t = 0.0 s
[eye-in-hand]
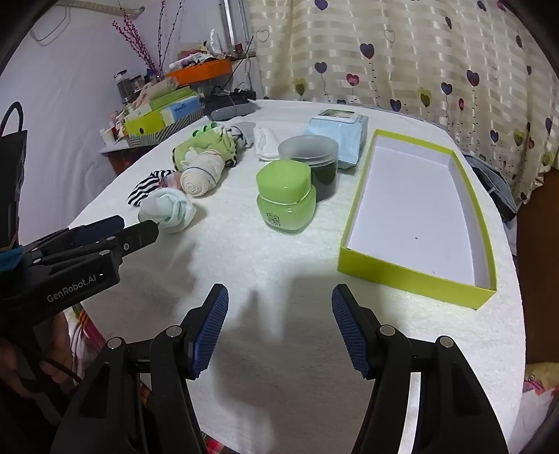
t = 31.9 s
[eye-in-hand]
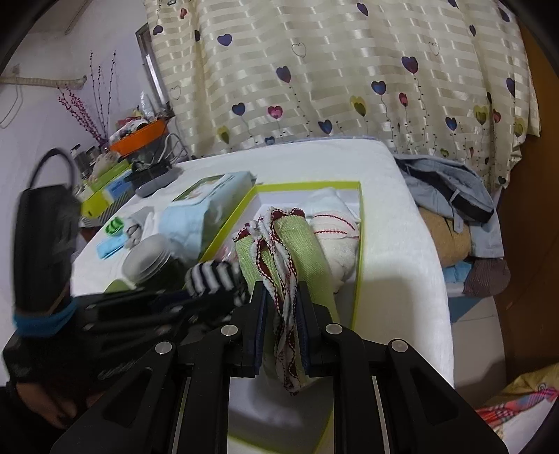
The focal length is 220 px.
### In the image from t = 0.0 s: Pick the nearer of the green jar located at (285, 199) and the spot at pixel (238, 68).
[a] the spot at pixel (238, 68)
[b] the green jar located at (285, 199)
[b]

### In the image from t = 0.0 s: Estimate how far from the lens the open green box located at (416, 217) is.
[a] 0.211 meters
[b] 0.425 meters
[a]

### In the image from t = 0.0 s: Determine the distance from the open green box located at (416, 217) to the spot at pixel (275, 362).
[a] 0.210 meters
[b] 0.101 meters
[a]

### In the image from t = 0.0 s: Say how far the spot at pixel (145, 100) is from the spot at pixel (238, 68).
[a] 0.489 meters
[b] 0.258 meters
[a]

